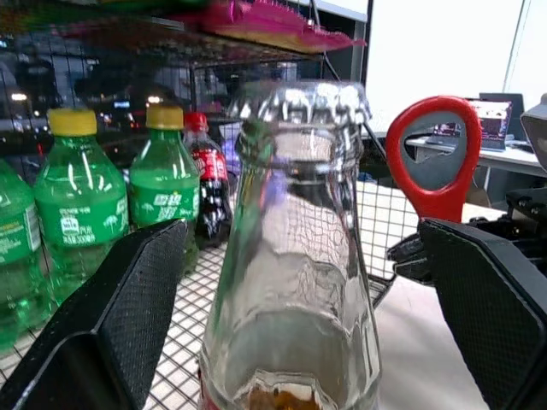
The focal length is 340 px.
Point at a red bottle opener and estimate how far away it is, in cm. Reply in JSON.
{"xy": [436, 184], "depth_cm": 16.0}
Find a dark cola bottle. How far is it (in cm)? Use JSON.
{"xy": [214, 224], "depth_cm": 37.7}
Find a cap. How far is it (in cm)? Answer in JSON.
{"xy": [67, 121], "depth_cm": 23.1}
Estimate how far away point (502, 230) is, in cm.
18.5
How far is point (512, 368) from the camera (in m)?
0.063
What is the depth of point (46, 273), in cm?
24.7
